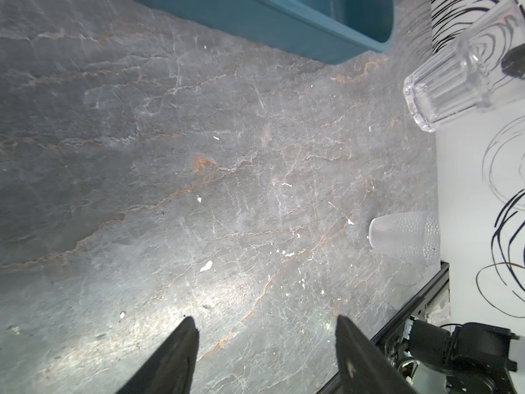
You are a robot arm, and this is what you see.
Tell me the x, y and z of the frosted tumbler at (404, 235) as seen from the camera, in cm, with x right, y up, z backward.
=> (19.1, -4.6, -30.6)
